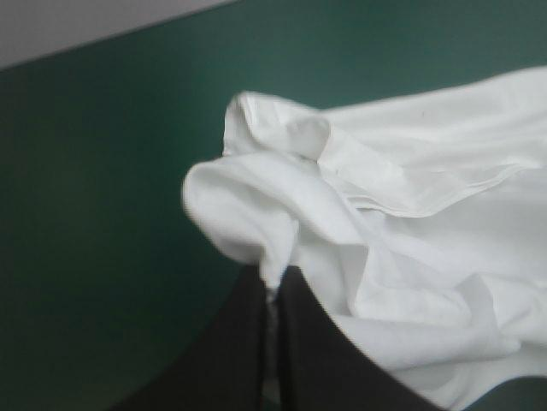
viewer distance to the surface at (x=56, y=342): 39.0 cm
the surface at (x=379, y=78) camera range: 44.2 cm
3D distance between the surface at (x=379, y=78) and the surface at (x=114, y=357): 37.3 cm
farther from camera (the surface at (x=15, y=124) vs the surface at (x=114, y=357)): the surface at (x=15, y=124)
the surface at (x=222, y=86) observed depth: 45.4 cm
